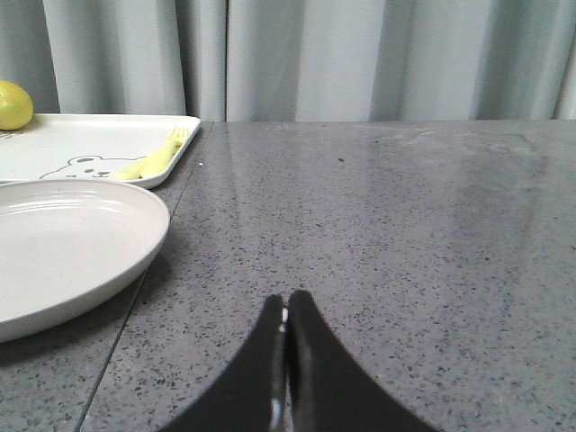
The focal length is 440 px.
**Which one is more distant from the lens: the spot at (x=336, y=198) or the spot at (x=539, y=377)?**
The spot at (x=336, y=198)

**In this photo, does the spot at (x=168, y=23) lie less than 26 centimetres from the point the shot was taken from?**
Nope

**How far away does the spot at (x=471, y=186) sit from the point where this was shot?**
45.6 centimetres

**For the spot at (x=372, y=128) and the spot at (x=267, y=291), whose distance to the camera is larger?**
The spot at (x=372, y=128)

